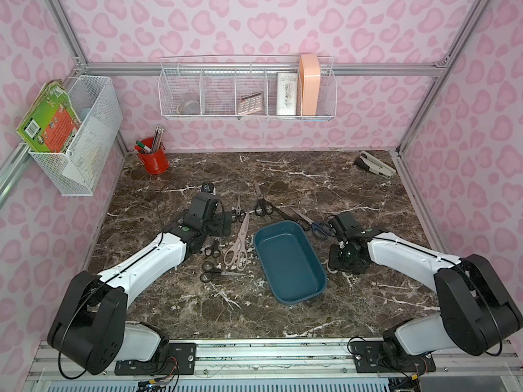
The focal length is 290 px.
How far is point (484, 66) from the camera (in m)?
0.848
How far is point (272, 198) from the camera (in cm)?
107.9
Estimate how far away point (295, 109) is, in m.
0.959
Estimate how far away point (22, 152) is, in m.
0.690
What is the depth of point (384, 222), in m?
1.016
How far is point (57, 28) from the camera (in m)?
0.845
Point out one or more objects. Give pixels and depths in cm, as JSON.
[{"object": "large black handled scissors", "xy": [263, 207], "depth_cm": 104.7}, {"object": "black scissors lying sideways", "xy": [206, 276], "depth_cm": 89.1}, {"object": "white paper sheet", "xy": [96, 140], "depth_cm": 88.7}, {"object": "green red booklet", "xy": [50, 124], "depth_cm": 73.5}, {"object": "white wire shelf basket", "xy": [266, 87], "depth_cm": 90.5}, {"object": "pink rectangular box", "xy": [310, 74], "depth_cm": 82.4}]
